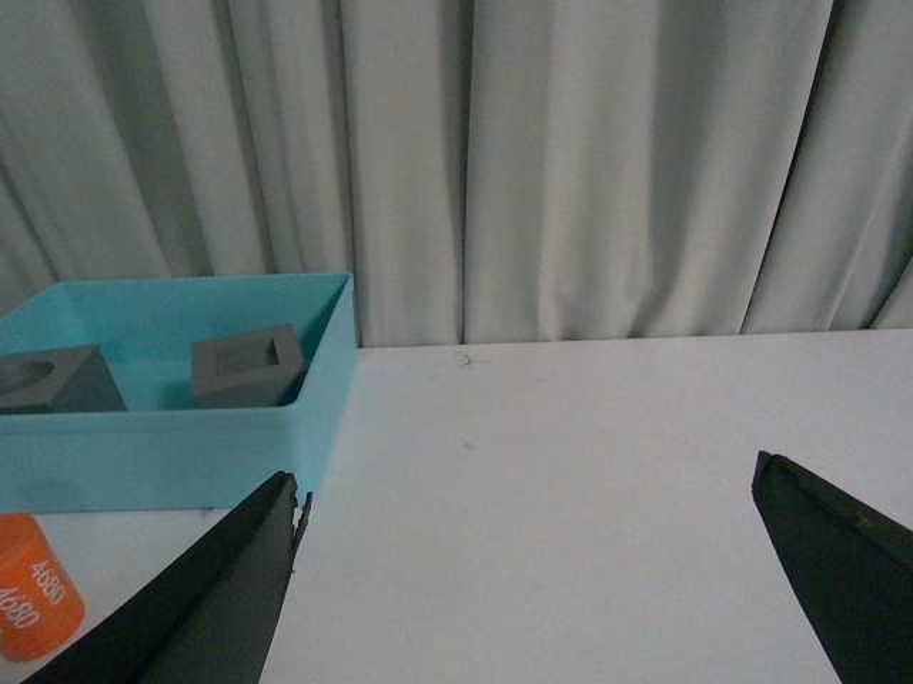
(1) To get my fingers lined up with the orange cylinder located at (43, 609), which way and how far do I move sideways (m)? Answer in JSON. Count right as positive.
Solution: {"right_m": -0.255}
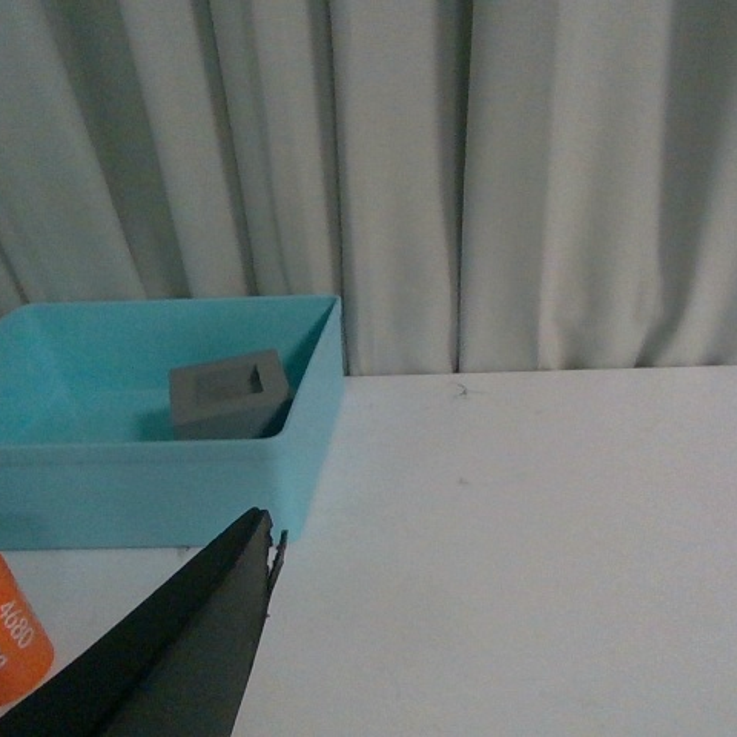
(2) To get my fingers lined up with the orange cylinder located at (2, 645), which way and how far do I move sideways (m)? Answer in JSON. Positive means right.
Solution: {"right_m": -0.252}
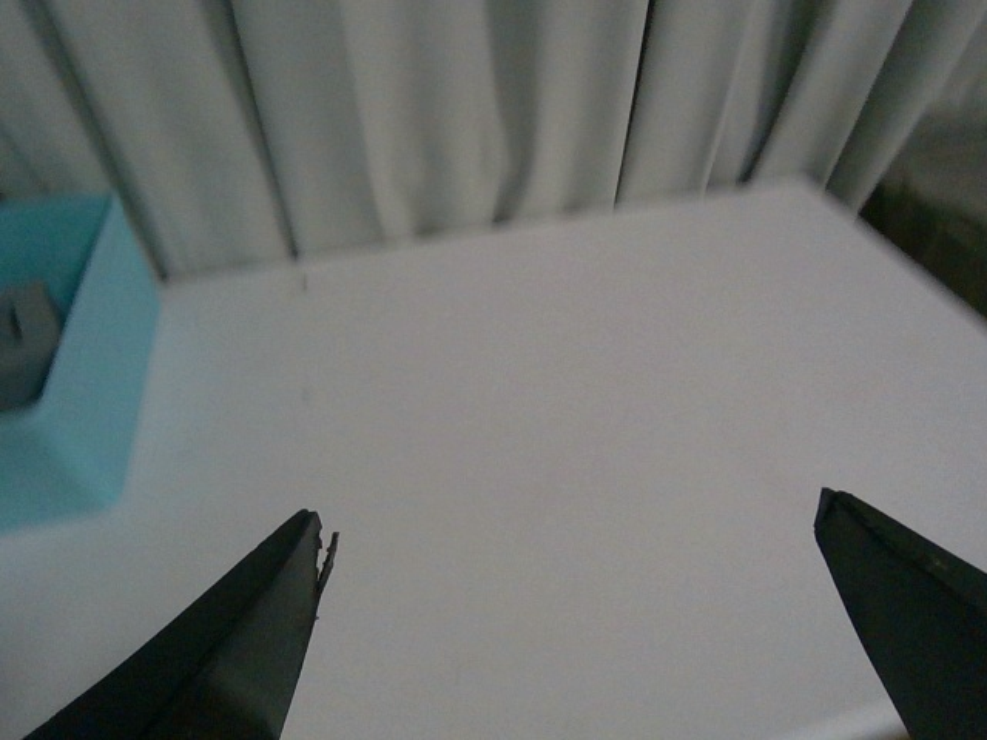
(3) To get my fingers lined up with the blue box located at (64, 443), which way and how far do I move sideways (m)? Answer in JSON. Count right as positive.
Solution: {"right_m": -0.249}
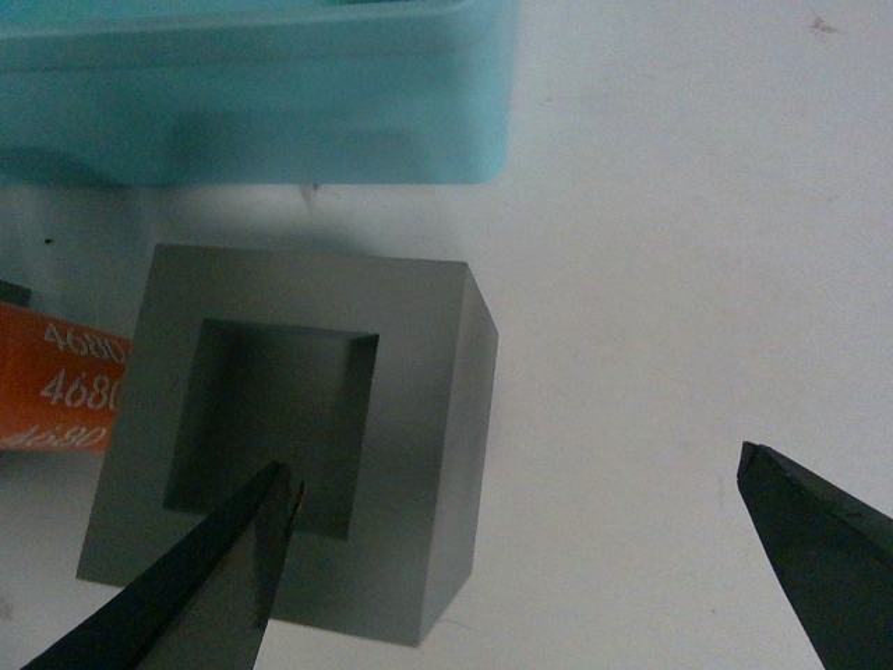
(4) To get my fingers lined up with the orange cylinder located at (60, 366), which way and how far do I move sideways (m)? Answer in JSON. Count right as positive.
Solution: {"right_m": -0.131}
